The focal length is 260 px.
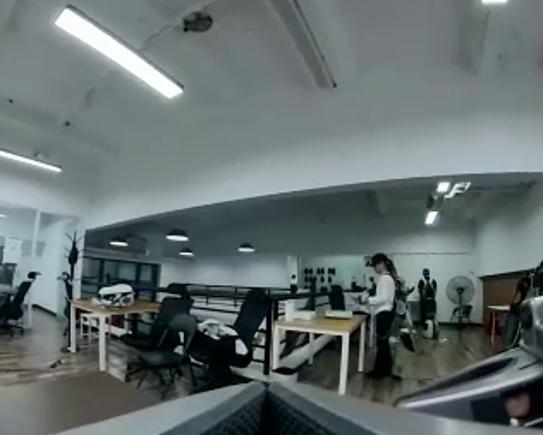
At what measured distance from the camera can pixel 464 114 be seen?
212.3 cm

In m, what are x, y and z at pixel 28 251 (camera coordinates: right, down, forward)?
(-4.381, 0.454, 3.587)

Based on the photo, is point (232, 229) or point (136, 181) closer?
point (136, 181)

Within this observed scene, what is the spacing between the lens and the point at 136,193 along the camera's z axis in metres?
3.957

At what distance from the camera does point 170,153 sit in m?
3.706

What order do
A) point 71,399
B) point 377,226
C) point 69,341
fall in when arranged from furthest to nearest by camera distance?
point 377,226 > point 69,341 > point 71,399

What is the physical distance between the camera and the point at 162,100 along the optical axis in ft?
10.626

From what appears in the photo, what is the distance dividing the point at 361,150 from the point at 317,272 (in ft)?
10.489

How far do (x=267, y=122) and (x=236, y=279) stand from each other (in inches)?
123.13

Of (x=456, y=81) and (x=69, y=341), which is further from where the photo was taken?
(x=69, y=341)

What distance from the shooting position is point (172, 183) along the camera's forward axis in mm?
3583

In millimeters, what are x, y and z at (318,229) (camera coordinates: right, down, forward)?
(976, 238, 5317)

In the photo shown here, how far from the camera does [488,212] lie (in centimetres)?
493.6

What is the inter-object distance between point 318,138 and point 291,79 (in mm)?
825

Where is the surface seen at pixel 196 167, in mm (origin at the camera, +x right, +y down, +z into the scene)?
(-992, -684, 3416)

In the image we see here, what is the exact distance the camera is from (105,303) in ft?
8.368

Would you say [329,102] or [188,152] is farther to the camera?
[188,152]

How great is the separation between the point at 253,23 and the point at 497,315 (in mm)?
6435

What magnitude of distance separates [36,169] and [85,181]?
3.192 ft

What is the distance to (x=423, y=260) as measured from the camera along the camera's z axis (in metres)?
5.259

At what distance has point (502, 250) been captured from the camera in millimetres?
4493

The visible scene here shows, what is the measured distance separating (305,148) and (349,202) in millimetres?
2740

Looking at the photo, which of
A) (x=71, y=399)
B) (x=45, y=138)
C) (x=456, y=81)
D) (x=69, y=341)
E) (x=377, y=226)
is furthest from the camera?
(x=377, y=226)
